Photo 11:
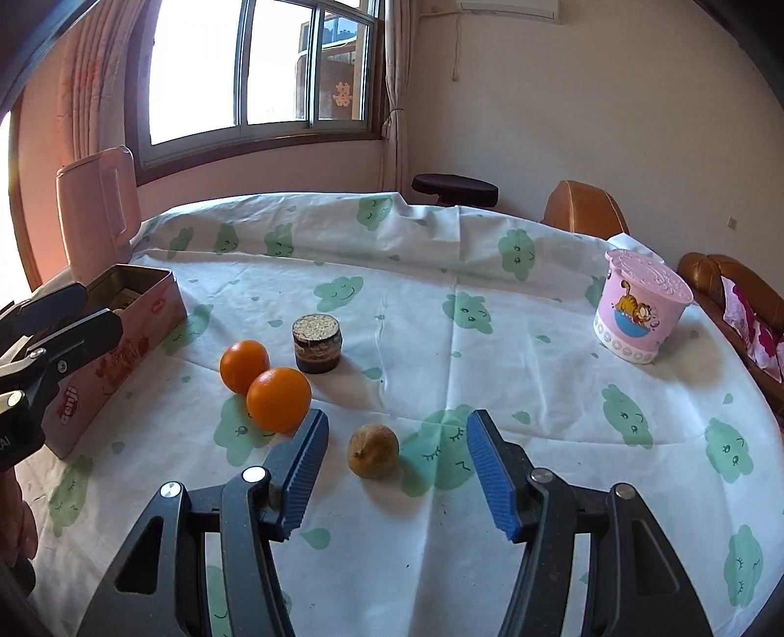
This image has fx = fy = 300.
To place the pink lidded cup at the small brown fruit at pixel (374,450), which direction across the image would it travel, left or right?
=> left
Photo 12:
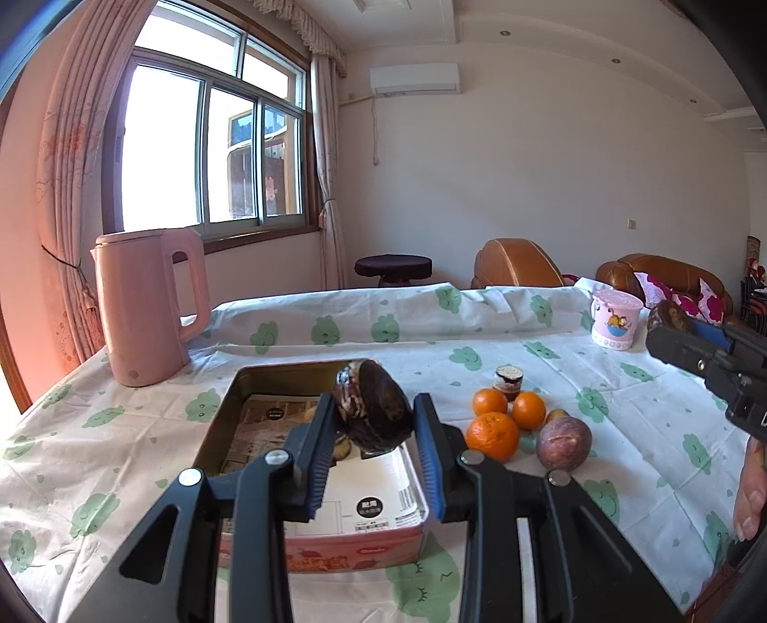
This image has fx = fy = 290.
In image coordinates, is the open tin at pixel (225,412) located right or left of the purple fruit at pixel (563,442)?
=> left
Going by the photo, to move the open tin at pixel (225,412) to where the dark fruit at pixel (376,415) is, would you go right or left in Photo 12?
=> right
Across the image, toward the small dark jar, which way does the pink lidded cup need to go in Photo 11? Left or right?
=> left
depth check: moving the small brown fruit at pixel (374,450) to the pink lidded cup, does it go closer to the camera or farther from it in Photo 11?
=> farther
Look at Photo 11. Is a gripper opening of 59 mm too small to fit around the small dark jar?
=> no
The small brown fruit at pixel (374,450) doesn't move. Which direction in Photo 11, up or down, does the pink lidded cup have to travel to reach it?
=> down
